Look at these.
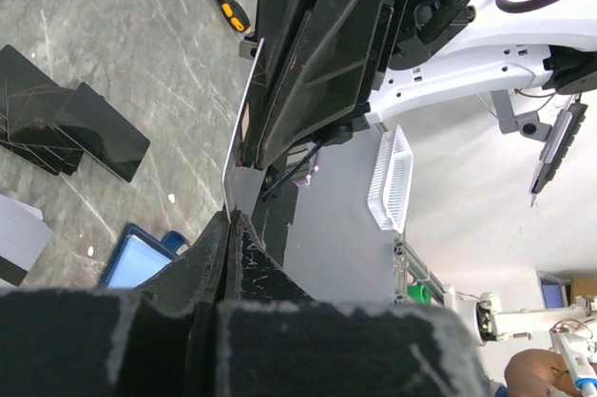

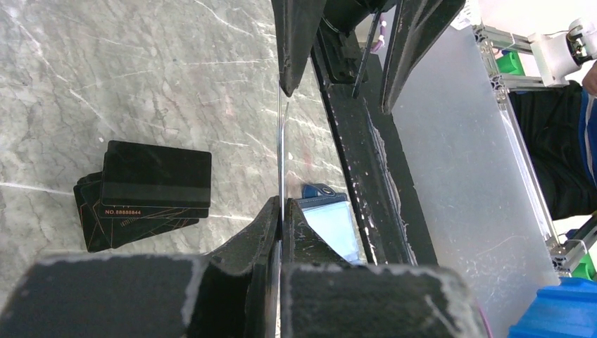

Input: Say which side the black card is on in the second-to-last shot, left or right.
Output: Left.
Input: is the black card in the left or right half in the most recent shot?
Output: Left.
